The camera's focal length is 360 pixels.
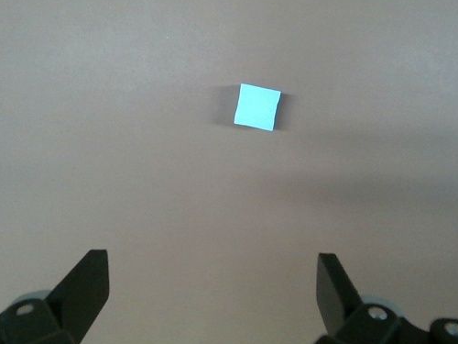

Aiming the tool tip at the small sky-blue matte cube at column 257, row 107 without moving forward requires 1.7 inches right and 3.0 inches up.
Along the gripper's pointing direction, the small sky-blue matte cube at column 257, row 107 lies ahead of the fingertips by 14.6 inches.
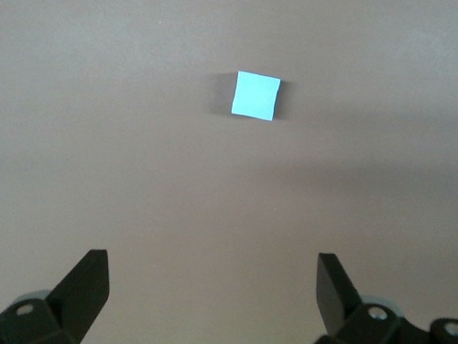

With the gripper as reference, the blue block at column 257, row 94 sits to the right.
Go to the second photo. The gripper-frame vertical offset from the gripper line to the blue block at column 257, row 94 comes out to 3.7 inches up.
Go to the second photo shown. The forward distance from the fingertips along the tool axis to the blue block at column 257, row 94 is 13.6 inches.
